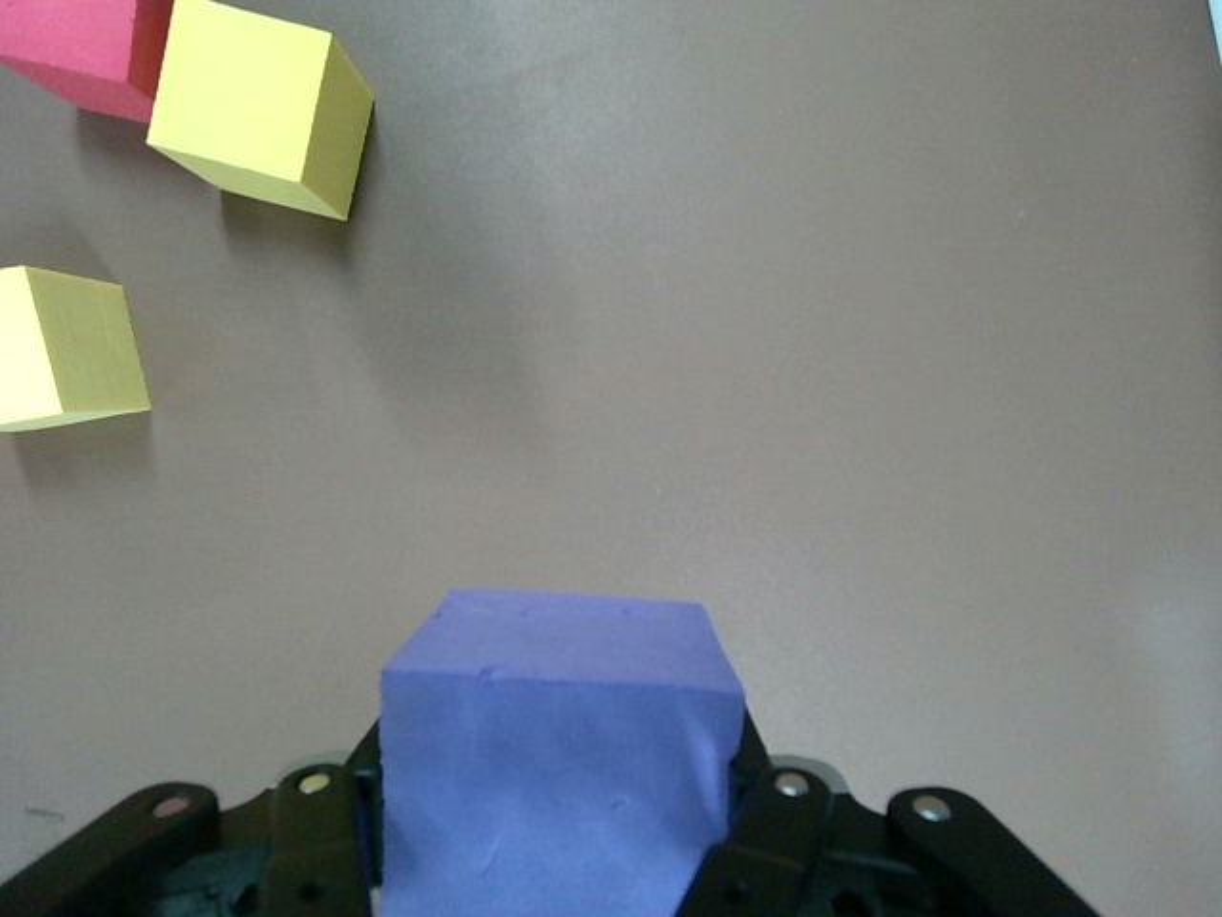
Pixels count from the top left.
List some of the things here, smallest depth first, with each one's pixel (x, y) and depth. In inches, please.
light blue object: [545, 755], 4.6 in
red cube: [98, 56], 11.4 in
yellow cube: [256, 106], 11.5 in
yellow cube: [67, 346], 12.3 in

